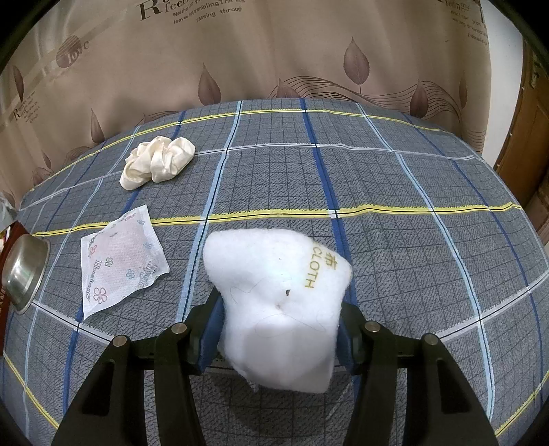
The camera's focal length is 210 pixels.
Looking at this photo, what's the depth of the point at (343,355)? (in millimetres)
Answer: 70 mm
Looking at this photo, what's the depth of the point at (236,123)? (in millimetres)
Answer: 276 mm
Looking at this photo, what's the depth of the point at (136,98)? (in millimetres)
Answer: 279 mm
